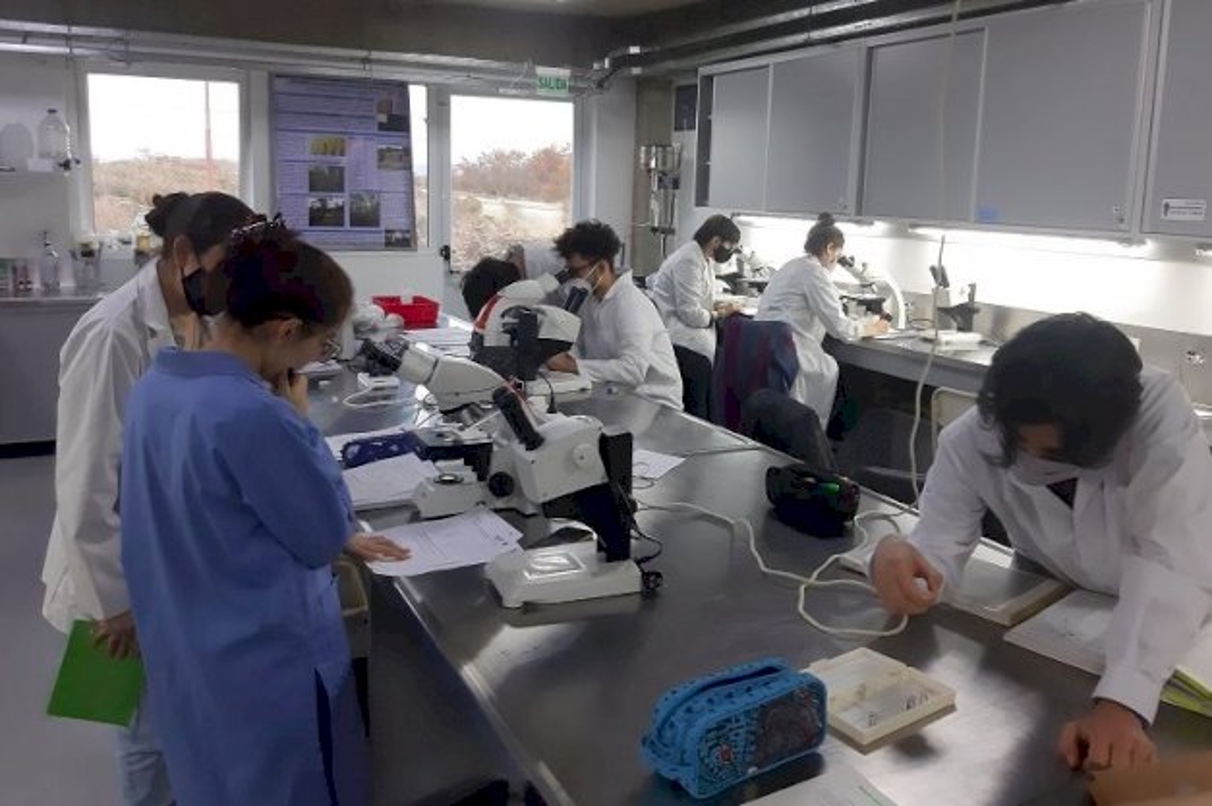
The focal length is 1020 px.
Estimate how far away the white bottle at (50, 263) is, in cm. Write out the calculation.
Edge pixels: (47, 231), (47, 295)
True size: about 34.2 cm
Size in pixels = 295 - 231 = 64 px
Distance = focal length * true size / size in pixels = 1020 * 34.2 / 64 = 545.1 cm
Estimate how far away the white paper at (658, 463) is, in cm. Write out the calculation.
Edge pixels: (633, 454), (683, 461)
True size: about 12.7 cm
Size in pixels = sqrt((683 - 633)^2 + (461 - 454)^2) = 50 px
Distance = focal length * true size / size in pixels = 1020 * 12.7 / 50 = 259.1 cm
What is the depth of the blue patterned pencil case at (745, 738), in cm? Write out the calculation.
Edge pixels: (647, 765), (824, 685)
True size: about 22.2 cm
Size in pixels = sqrt((824 - 647)^2 + (765 - 685)^2) = 194 px
Distance = focal length * true size / size in pixels = 1020 * 22.2 / 194 = 116.7 cm
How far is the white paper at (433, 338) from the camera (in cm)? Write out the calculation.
Edge pixels: (406, 336), (471, 335)
True size: about 27.3 cm
Size in pixels = sqrt((471 - 406)^2 + (336 - 335)^2) = 65 px
Distance = focal length * true size / size in pixels = 1020 * 27.3 / 65 = 428.4 cm
